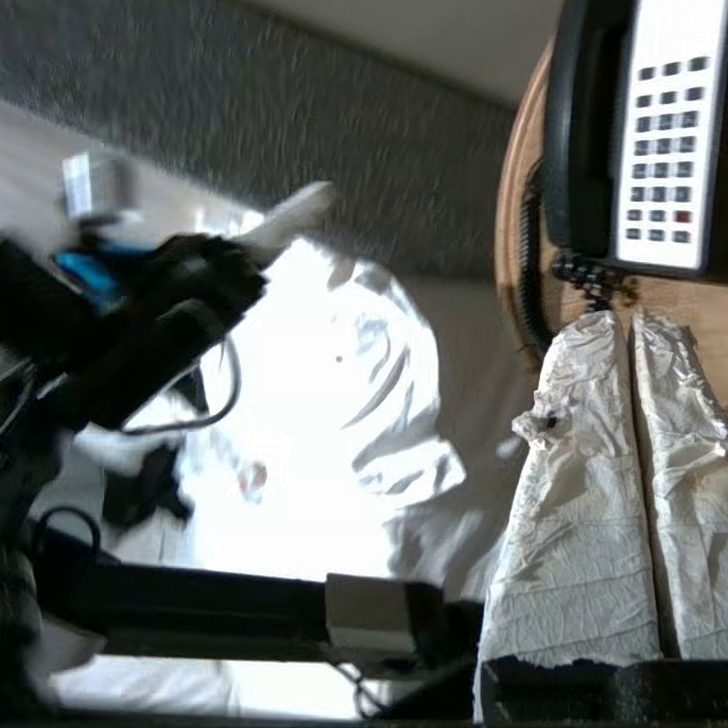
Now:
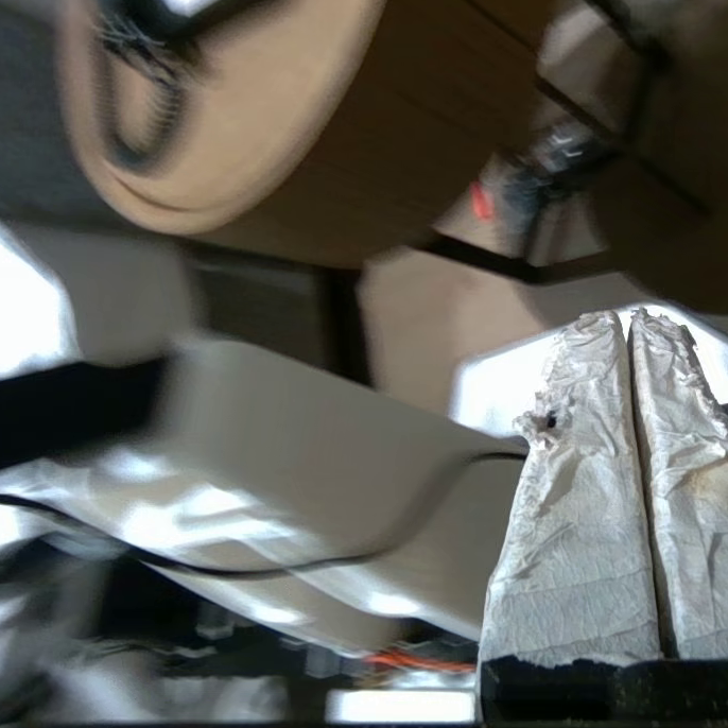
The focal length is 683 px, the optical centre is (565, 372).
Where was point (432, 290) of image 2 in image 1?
out of view
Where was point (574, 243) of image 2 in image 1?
out of view
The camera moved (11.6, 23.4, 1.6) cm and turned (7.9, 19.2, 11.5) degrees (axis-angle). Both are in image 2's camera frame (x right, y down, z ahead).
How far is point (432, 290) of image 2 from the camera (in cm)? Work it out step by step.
Match in image 1: out of view, so can't triangulate
Depth by eye ≈ 121.7 cm
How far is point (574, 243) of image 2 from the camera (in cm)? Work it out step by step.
Match in image 1: out of view, so can't triangulate
Depth by eye ≈ 104.3 cm
